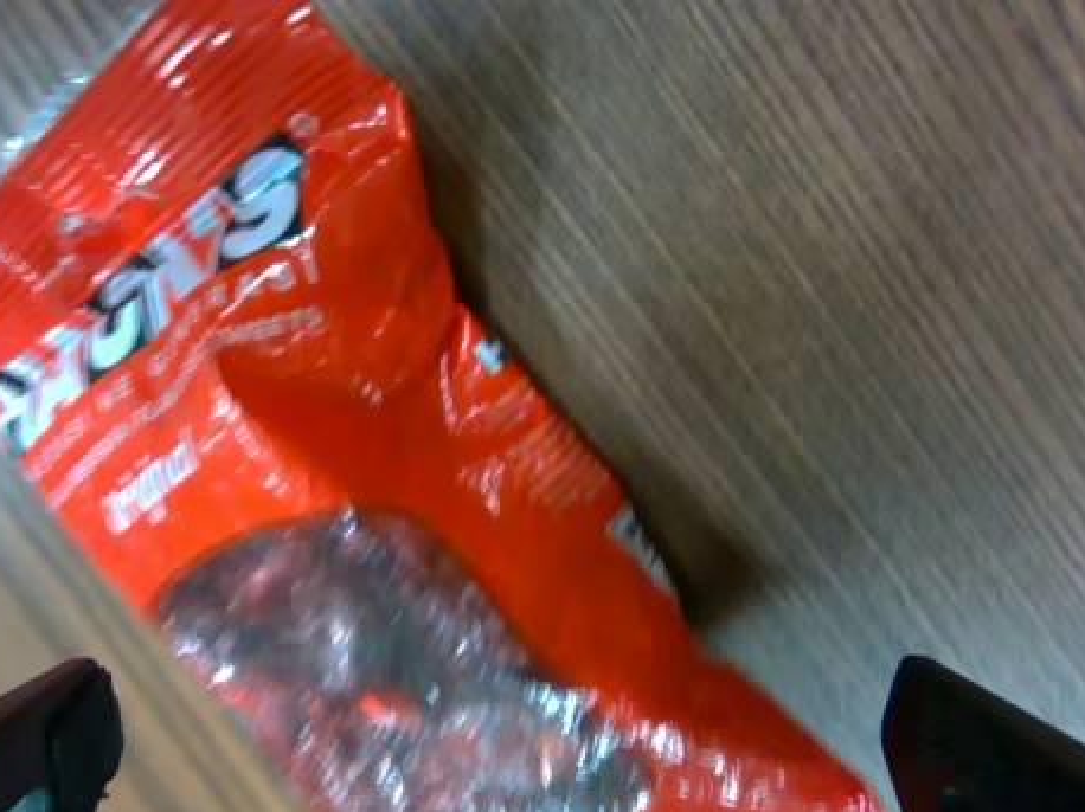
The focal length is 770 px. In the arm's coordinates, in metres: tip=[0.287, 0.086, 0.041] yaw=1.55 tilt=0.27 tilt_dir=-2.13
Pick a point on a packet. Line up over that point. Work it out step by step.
Packet: pixel (323, 484)
Spot straight below the gripper: (529, 605)
Gap right in the picture ≈ -0.029 m
Gap up in the picture ≈ 0.018 m
Picture right, in the arm's axes = (cos(yaw), sin(yaw)) = (cos(1.55), sin(1.55)) = (0.021, 1.000)
Picture up, in the arm's axes = (-sin(yaw), cos(yaw)) = (-1.000, 0.021)
Move = gap right · picture right + gap up · picture up = -0.029 · (0.021, 1.000) + 0.018 · (-1.000, 0.021) = (-0.019, -0.029) m
New position = tip + move = (0.287, 0.086) + (-0.019, -0.029) = (0.268, 0.057) m
Distance to move = √((-0.019)² + (-0.029)²) = 0.035 m
Lined up already (within 0.02 m)? 0.035 ≥ 0.02, so no
